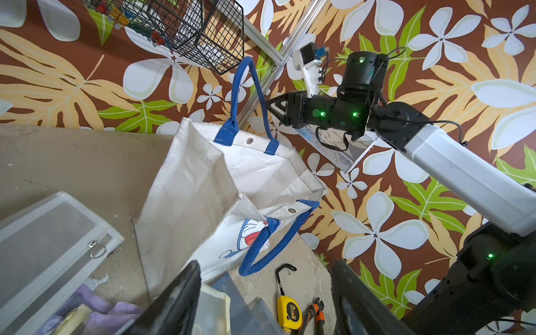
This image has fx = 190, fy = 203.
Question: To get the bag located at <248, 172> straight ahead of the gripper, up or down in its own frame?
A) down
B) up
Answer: A)

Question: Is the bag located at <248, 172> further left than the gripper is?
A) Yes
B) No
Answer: A)

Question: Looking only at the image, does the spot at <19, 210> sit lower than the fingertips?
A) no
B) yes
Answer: A)

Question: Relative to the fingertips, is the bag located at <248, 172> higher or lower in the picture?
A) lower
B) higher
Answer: B)

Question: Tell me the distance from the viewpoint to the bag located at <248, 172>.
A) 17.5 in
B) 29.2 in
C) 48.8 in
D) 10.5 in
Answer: A)

